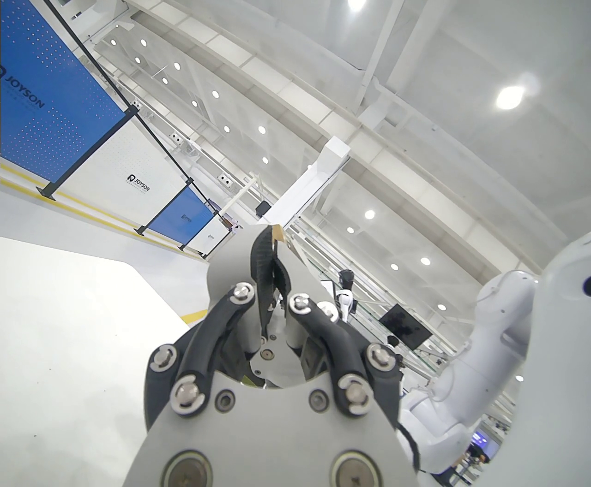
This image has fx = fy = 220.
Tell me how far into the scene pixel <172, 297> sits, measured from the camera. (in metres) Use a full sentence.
The camera sees pixel <172, 297> at a depth of 2.35 m.

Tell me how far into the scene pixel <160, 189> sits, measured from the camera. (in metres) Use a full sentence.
The camera sees pixel <160, 189> at a depth of 3.04 m.

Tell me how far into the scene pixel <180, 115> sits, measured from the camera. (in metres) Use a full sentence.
The camera sees pixel <180, 115> at a depth of 7.13 m.

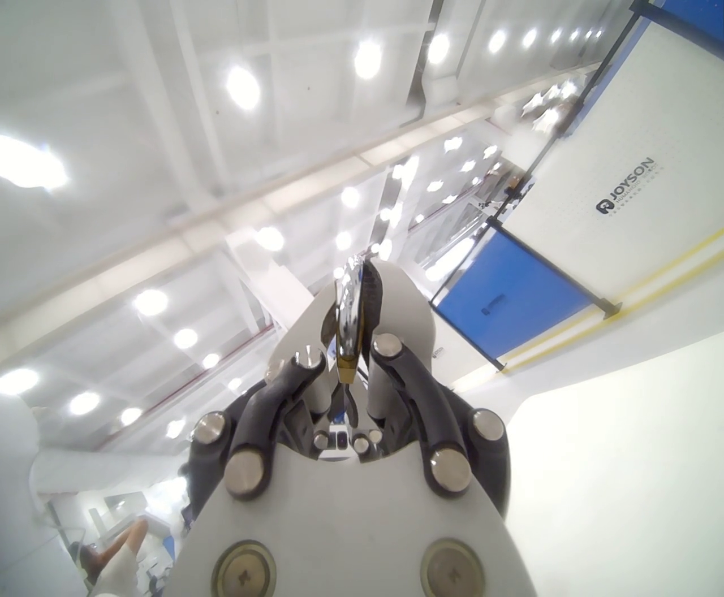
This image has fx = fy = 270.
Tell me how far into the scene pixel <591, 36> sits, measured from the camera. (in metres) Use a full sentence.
The camera sees pixel <591, 36> at a depth of 4.78 m.

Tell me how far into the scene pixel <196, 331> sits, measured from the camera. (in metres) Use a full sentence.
The camera sees pixel <196, 331> at a depth of 3.91 m.

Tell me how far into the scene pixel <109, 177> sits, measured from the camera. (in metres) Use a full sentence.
The camera sees pixel <109, 177> at a depth of 2.12 m.

